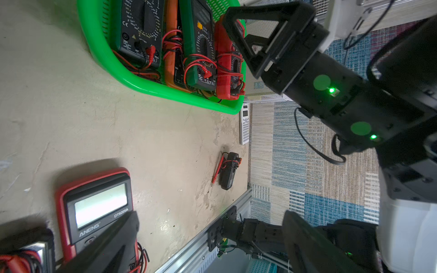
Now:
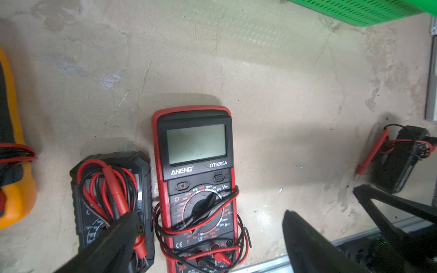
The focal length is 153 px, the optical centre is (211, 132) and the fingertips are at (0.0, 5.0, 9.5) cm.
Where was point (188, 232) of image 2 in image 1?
out of view
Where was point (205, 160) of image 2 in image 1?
[110, 214]
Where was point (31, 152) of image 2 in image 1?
out of view
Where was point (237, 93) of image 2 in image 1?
[133, 152]
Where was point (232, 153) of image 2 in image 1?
[131, 201]
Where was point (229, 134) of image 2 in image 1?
[129, 188]
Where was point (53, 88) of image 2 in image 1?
out of view
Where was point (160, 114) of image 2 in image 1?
[66, 191]
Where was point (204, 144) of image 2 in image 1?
[108, 203]
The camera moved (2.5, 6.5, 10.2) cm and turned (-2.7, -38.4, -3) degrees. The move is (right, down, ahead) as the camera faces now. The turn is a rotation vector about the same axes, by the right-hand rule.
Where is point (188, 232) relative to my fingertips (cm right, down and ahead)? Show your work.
Same point in image 1: out of view, so can't triangulate
Depth ≈ 16.0 cm
Right of the camera ≈ -2.3 cm
Down from the camera ≈ 9.8 cm
From the fingertips = (right, down, depth) - fingertips = (-2.3, 9.8, 16.0) - (0.0, 5.0, 9.5) = (-2.3, 4.8, 6.5) cm
Between the fingers? no
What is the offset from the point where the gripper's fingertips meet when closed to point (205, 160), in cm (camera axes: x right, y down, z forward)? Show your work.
Same point in image 1: (110, 214)
Lens distortion: small, but non-square pixels can throw off triangulation
Depth ≈ 16.0 cm
Right of the camera = (x - centre x) * depth / focal length = (205 - 211) * 16.0 / 153 = -0.6 cm
Down from the camera = (y - centre y) * depth / focal length = (160 - 132) * 16.0 / 153 = 2.9 cm
From the fingertips = (right, down, depth) - fingertips = (-0.6, 2.9, 16.0) - (0.0, 5.0, 9.5) = (-0.6, -2.1, 6.5) cm
Between the fingers? no
